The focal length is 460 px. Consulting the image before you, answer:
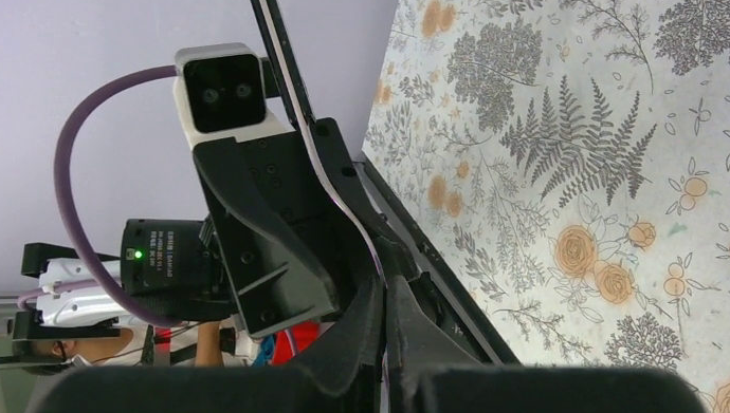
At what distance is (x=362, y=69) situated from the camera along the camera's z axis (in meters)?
0.748

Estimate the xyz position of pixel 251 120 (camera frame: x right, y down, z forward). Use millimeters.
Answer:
(-65, -49, 268)

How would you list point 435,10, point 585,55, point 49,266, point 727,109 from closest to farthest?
point 727,109
point 585,55
point 49,266
point 435,10

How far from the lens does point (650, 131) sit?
288mm

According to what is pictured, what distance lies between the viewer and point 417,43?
605mm

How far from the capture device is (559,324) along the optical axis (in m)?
0.348

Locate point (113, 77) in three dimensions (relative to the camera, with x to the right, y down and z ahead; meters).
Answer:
(-0.345, -0.177, 0.652)

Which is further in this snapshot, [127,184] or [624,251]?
[127,184]

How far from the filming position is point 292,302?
0.625 feet

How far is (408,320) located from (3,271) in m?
0.877

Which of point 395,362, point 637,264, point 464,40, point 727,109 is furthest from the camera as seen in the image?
point 464,40

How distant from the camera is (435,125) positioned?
548 millimetres

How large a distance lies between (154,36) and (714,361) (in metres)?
0.702

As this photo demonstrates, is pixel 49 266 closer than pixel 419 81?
Yes

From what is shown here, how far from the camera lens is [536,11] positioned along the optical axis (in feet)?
1.300

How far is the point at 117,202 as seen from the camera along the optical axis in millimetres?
737

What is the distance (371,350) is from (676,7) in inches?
12.27

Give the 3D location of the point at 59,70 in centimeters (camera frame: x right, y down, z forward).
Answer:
(-40.2, -17.9, 62.9)

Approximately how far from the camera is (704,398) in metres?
0.243

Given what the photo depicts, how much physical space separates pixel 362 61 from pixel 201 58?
1.722 feet

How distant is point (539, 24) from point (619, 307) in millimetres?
246

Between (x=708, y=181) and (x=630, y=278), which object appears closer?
(x=708, y=181)

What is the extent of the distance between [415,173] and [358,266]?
15.20 inches
